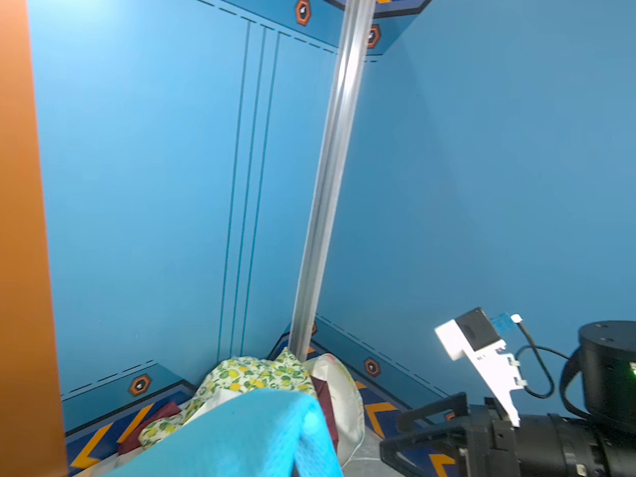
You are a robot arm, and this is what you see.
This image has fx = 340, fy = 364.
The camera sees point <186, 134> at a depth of 54.9 cm.
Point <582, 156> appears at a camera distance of 58.4 cm.
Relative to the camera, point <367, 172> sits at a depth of 80.6 cm.
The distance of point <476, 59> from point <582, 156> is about 22.6 cm.
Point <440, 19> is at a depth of 68.2 cm.
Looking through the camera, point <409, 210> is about 75.4 cm away.
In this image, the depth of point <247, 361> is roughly 77.5 cm.
